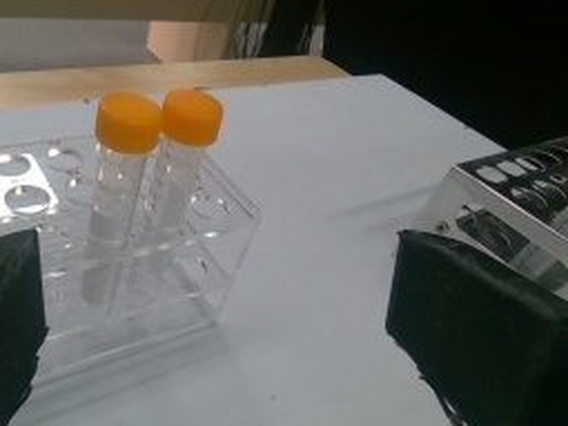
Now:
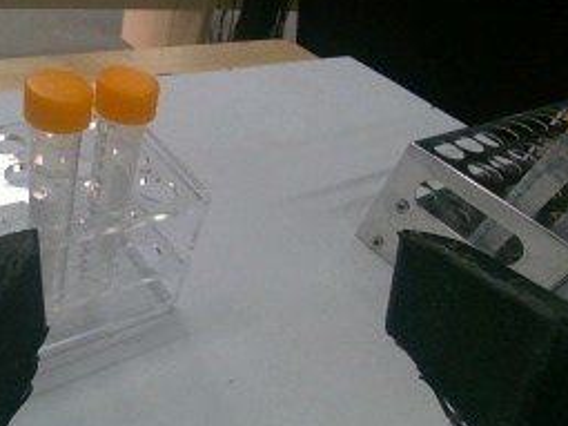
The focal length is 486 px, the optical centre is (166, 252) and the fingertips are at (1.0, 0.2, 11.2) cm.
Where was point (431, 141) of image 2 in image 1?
[473, 164]
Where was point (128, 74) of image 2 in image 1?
[193, 97]
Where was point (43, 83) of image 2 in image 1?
[115, 105]
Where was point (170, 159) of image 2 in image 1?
[220, 177]
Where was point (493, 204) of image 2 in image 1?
[535, 228]
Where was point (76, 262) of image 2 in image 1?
[128, 276]
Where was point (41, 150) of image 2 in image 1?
[102, 166]
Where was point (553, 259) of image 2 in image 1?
out of view
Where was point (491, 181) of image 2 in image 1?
[532, 205]
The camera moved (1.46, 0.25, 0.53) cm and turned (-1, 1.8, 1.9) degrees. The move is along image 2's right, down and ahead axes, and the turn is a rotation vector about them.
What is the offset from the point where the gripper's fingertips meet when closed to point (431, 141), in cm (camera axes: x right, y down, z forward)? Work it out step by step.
In image 1: (473, 164)
Lens distortion: small, but the shift is too small to rely on once the turn is undone
Estimated depth ~ 28.5 cm
Right of the camera ~ 15.7 cm
Down from the camera ~ -6.6 cm
Offset = (right, down, depth) - fingertips = (15.7, -6.6, 28.5) - (1.0, 0.2, 11.2) = (14.7, -6.8, 17.3) cm
Would closing now pinch that exact spot? no
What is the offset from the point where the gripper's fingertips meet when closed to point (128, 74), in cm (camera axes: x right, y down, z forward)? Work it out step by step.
In image 1: (193, 97)
Lens distortion: small
With the camera's turn undone = (193, 97) rotated by (1, -1.8, -1.9) degrees = (173, 87)
Disparity in x = 173 - 128 = 45 px
Pixels from centre = 173 - 166 = 7 px
Depth = (focal length * move right - pixels from centre * move ahead) / disparity = (486 * 1.46 - 7 * 0.53) / 45 = (709.56 - 3.71) / 45 = 705.85 / 45 = 15.7 cm
Right of the camera = (x - centre x) * depth / focal length = (128 - 166) * 15.7 / 486 = -1.2 cm
Down from the camera = (y - centre y) * depth / focal length = (74 - 252) * 15.7 / 486 = -5.8 cm
Offset = (right, down, depth) - fingertips = (-1.2, -5.8, 15.7) - (1.0, 0.2, 11.2) = (-2.2, -6.0, 4.5) cm
Would closing now pinch that exact spot? no
